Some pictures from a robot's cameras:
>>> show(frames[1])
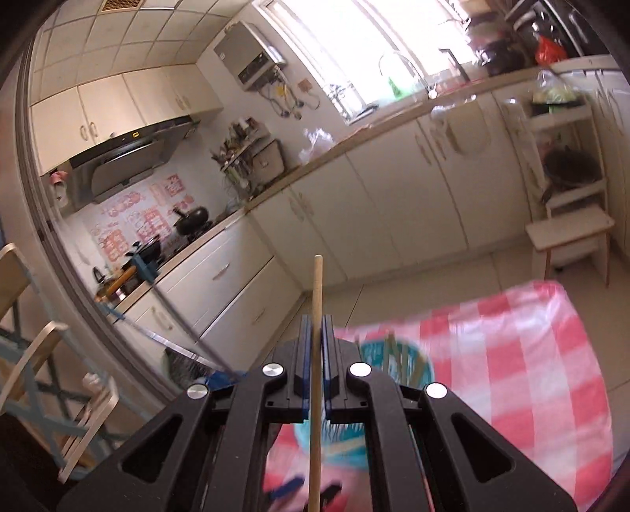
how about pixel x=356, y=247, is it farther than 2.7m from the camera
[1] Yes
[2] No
[2] No
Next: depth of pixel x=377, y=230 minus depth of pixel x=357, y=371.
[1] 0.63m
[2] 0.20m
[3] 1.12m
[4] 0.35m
[3] 1.12m
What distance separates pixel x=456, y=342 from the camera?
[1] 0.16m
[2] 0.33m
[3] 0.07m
[2] 0.33m
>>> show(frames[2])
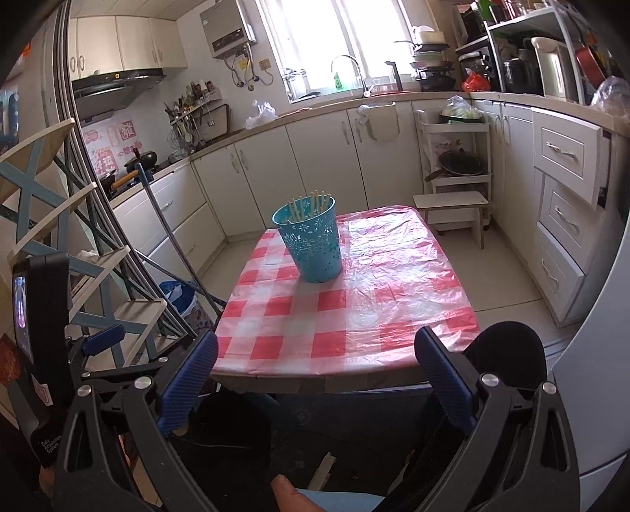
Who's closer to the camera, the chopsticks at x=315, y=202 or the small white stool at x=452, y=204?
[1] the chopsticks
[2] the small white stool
[1] the chopsticks
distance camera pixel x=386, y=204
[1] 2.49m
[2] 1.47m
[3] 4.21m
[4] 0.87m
[2] 1.47m
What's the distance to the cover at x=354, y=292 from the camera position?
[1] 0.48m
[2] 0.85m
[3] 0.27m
[1] 0.48m
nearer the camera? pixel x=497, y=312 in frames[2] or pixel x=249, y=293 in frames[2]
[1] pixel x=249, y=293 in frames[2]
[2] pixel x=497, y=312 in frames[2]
[1] pixel x=249, y=293 in frames[2]
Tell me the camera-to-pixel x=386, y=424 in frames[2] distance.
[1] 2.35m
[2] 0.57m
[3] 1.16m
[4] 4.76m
[2] 0.57m
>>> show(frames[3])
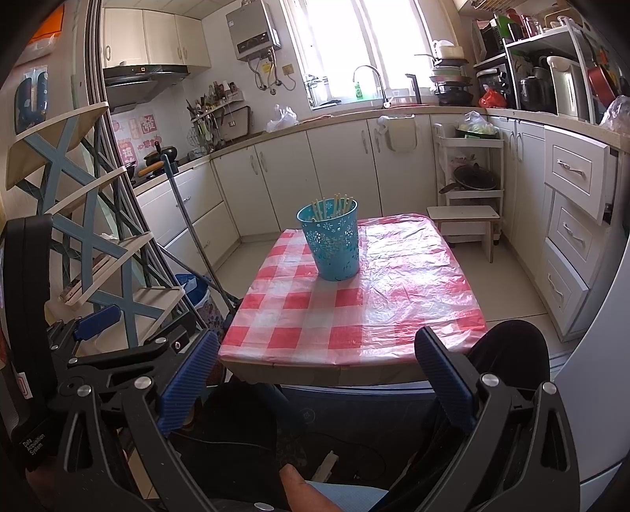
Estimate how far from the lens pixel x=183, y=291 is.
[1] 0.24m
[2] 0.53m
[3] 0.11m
[2] 0.53m
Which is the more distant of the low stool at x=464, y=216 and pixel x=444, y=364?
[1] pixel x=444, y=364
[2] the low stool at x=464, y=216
[2] the low stool at x=464, y=216
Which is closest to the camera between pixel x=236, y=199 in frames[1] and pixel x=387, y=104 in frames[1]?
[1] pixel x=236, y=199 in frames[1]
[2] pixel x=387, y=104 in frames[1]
[2] pixel x=387, y=104 in frames[1]
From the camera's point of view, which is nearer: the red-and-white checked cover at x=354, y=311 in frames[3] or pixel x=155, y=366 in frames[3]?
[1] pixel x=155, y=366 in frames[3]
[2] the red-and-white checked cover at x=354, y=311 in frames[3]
[1] pixel x=155, y=366 in frames[3]
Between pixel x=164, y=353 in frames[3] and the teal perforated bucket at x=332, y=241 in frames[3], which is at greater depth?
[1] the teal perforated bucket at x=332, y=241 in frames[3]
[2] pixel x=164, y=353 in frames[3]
[1] the teal perforated bucket at x=332, y=241 in frames[3]
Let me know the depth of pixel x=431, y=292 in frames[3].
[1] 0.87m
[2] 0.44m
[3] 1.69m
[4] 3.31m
[2] 0.44m
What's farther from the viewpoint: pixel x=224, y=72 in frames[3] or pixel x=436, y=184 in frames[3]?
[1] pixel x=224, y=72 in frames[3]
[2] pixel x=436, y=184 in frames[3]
[1] pixel x=224, y=72 in frames[3]
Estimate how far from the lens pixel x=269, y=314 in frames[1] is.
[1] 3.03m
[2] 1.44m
[2] 1.44m
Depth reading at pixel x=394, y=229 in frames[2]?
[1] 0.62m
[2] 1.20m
[1] 0.62m
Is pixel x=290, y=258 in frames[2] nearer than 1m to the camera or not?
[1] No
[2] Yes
[2] Yes
